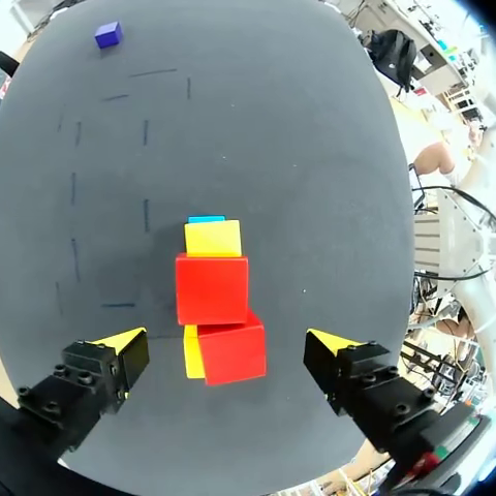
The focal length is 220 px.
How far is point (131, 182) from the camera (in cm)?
19.4
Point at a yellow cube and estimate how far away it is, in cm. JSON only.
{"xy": [207, 238], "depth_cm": 11.9}
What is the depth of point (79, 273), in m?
0.190
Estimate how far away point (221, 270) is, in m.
0.092
